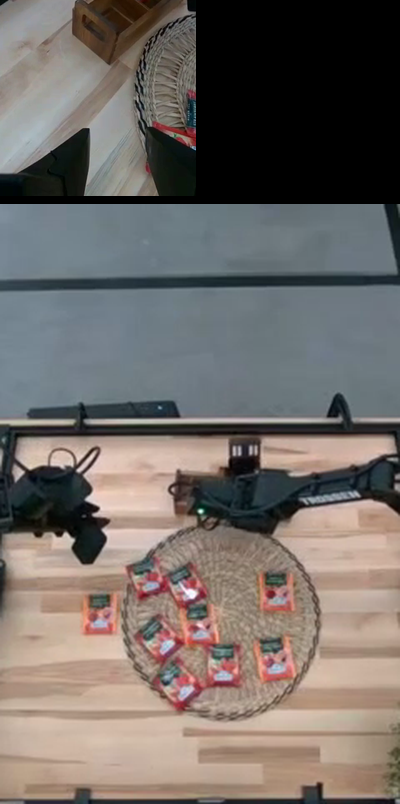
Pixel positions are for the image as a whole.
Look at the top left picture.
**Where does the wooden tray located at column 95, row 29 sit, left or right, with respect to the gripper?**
left

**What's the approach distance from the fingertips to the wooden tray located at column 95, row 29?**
approximately 7.0 in

